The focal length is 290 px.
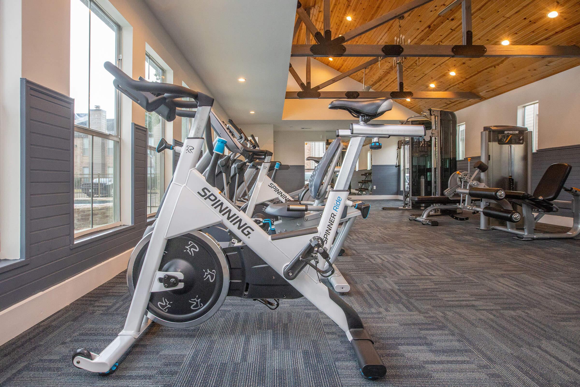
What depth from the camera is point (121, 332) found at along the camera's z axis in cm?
120

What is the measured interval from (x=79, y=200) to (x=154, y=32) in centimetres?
222

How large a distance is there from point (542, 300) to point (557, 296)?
0.47ft

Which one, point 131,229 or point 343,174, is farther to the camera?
point 131,229

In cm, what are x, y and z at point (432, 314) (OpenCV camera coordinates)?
(83, 70, 170)

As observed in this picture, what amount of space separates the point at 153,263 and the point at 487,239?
405cm

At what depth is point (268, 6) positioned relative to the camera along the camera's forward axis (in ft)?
10.4

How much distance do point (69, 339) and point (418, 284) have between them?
85.5 inches

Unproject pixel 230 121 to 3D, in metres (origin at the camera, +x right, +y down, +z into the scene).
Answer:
(-0.38, -0.46, 1.87)

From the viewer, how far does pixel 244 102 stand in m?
7.07

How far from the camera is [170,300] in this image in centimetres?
127

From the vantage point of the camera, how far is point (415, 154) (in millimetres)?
6602

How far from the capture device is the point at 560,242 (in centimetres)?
356

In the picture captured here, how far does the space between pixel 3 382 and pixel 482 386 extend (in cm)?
179

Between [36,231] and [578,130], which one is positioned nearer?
[36,231]

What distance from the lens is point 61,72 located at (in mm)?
1800

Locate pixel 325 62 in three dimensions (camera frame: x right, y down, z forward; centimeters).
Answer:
(112, -413, 920)

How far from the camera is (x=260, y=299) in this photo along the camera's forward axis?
1.55 metres

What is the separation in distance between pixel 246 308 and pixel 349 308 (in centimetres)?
73

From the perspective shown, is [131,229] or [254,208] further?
[254,208]

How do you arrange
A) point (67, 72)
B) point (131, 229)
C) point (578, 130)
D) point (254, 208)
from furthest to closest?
point (578, 130)
point (254, 208)
point (131, 229)
point (67, 72)

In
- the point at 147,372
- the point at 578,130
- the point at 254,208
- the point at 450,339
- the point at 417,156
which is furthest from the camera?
the point at 417,156

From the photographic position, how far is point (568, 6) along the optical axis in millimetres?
3959
